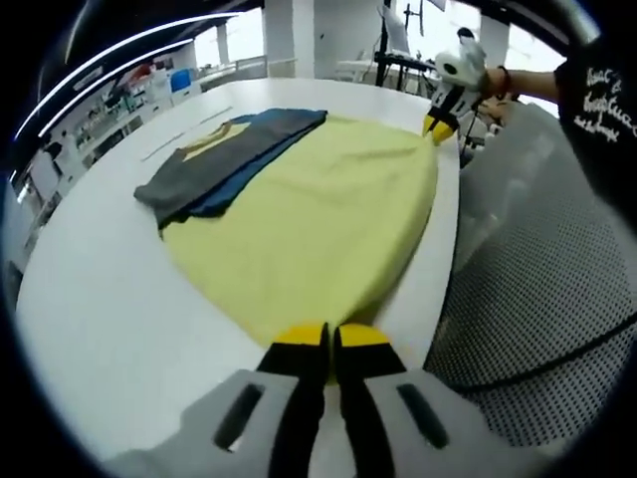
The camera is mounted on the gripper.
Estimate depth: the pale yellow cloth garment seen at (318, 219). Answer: 0.190 meters
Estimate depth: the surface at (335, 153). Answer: 0.267 meters
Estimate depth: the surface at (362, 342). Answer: 0.091 meters
